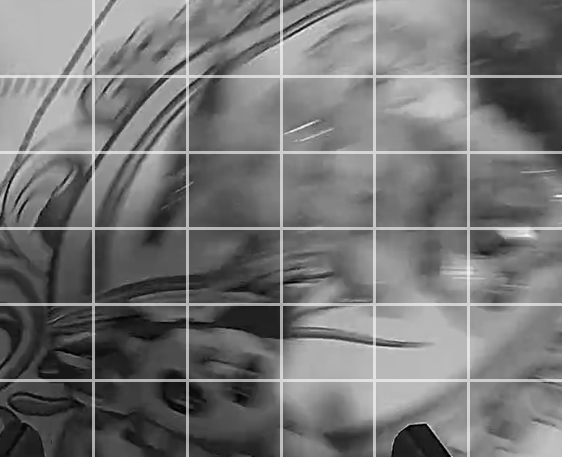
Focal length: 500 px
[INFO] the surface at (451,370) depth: 15.5 cm.
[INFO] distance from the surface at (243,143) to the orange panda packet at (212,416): 9.0 cm.
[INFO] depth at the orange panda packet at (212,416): 14.1 cm.
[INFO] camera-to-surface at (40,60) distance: 16.8 cm.
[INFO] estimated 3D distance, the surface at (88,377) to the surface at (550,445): 15.7 cm.
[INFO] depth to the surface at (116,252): 15.4 cm.
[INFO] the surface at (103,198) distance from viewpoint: 16.0 cm.
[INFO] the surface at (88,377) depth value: 14.1 cm.
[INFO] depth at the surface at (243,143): 17.0 cm.
